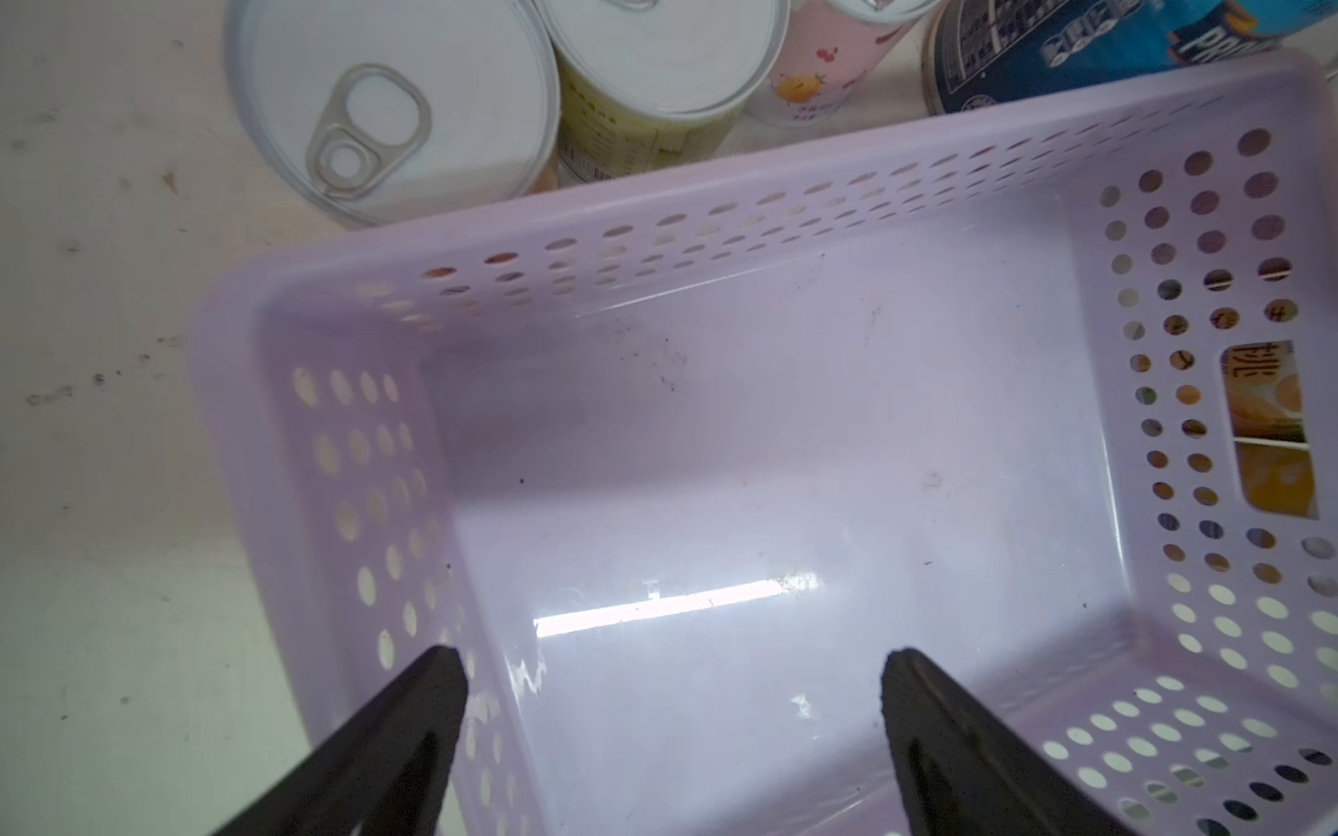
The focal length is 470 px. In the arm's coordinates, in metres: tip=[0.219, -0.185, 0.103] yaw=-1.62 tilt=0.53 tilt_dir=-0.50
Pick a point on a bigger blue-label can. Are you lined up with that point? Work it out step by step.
Bigger blue-label can: pixel (1005, 50)
Going straight down, the gripper lands at: (612, 548)
Offset right in the image: about 0.150 m
Offset up in the image: about 0.184 m
Image right, in the arm's axes = (cos(yaw), sin(yaw)) = (cos(-1.62), sin(-1.62)) = (-0.049, -0.999)
Image up, in the arm's axes = (-sin(yaw), cos(yaw)) = (0.999, -0.049)
Move = offset right * image right + offset up * image up = 0.150 * (-0.049, -0.999) + 0.184 * (0.999, -0.049) = (0.176, -0.159) m
Target = tip + move = (0.219, -0.185) + (0.176, -0.159) = (0.395, -0.344) m
Length of the move = sqrt(0.176^2 + (-0.159)^2) = 0.237 m
Lined up (within 0.02 m)? 0.237 >= 0.02, so no
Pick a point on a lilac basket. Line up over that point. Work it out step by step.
Lilac basket: pixel (680, 437)
Going straight down, the gripper lands at: (612, 548)
Offset right in the image: about 0.028 m
Offset up in the image: about 0.041 m
Image right, in the arm's axes = (cos(yaw), sin(yaw)) = (cos(-1.62), sin(-1.62)) = (-0.049, -0.999)
Image up, in the arm's axes = (-sin(yaw), cos(yaw)) = (0.999, -0.049)
Move = offset right * image right + offset up * image up = 0.028 * (-0.049, -0.999) + 0.041 * (0.999, -0.049) = (0.040, -0.030) m
Target = tip + move = (0.219, -0.185) + (0.040, -0.030) = (0.259, -0.215) m
Length of the move = sqrt(0.040^2 + (-0.030)^2) = 0.050 m
Already lined up (within 0.02 m)? 0.050 >= 0.02, so no
